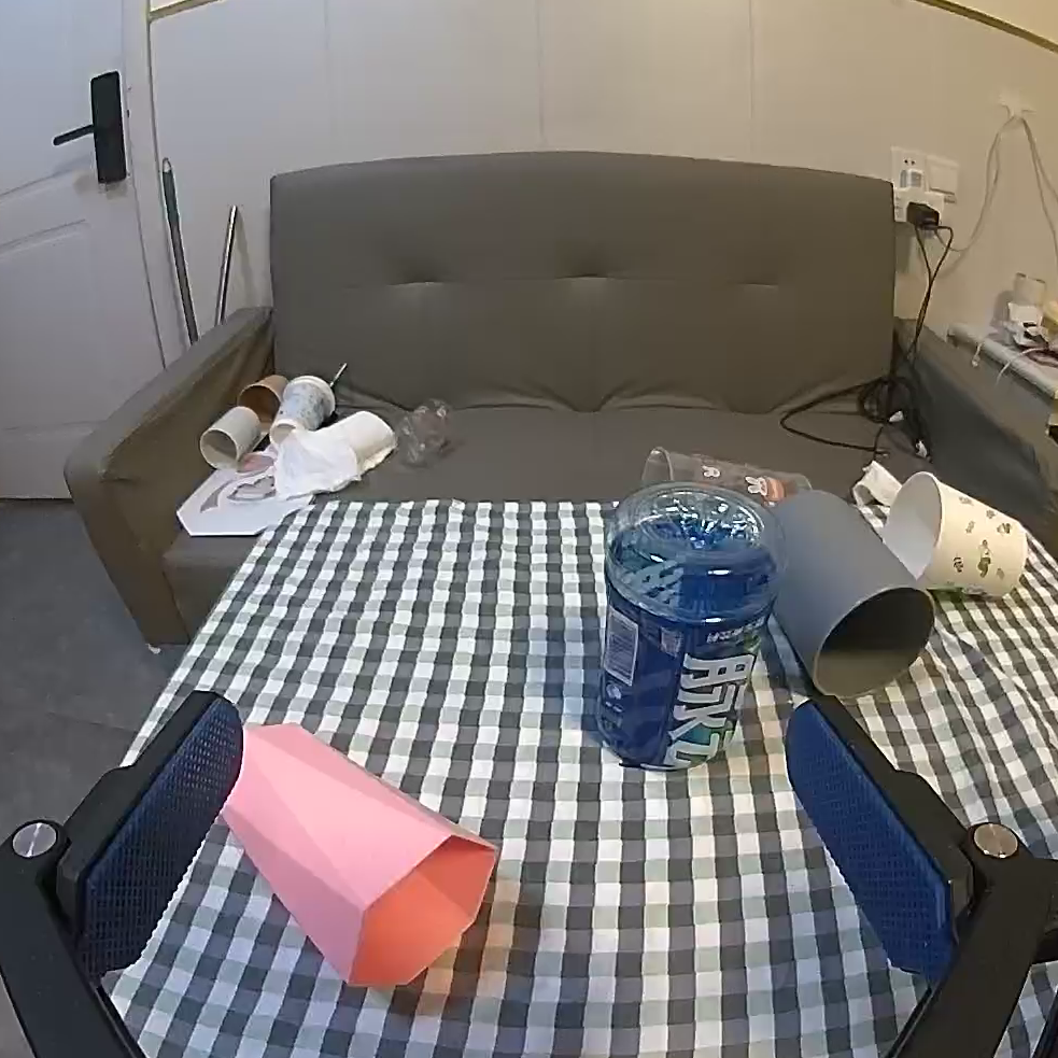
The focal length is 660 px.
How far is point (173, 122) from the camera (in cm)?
106.0
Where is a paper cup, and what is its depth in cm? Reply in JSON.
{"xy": [958, 544], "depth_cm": 31.9}
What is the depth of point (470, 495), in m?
0.90
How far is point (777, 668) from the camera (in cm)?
31.5
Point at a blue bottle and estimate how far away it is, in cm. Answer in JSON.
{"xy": [695, 558], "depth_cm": 22.7}
